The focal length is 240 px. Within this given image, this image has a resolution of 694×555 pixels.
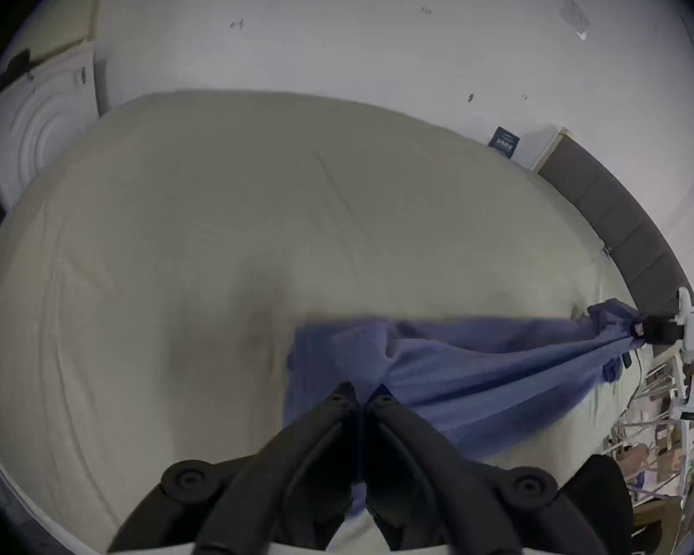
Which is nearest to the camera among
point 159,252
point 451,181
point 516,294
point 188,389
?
point 188,389

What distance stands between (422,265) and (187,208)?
0.294 meters

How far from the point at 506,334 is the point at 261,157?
0.428m

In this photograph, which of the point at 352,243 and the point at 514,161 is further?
the point at 514,161

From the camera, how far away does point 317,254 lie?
0.248 m

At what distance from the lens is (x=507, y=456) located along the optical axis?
153 millimetres

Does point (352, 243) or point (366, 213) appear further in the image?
point (366, 213)

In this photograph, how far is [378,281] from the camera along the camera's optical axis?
24.7cm

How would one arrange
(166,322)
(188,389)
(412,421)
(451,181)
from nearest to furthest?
(412,421), (188,389), (166,322), (451,181)

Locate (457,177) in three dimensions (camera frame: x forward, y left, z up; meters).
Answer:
(0.485, -0.250, 0.234)

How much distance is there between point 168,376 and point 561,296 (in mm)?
584

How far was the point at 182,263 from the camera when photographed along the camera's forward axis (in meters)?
0.202

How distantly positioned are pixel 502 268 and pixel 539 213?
436mm

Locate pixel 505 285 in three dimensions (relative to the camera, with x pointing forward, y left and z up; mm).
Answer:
(301, -232, -11)

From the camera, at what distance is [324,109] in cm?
58.2

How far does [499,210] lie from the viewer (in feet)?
1.473

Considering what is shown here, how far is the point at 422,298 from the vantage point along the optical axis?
248 mm

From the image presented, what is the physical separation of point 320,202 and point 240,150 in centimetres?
19.1

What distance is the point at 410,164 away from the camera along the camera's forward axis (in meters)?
0.452

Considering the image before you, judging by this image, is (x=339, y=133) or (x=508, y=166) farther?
(x=508, y=166)

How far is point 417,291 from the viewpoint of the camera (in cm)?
25.2

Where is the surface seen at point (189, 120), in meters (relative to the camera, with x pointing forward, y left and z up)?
(0.398, 0.364, 0.358)

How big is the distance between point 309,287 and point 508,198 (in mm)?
583
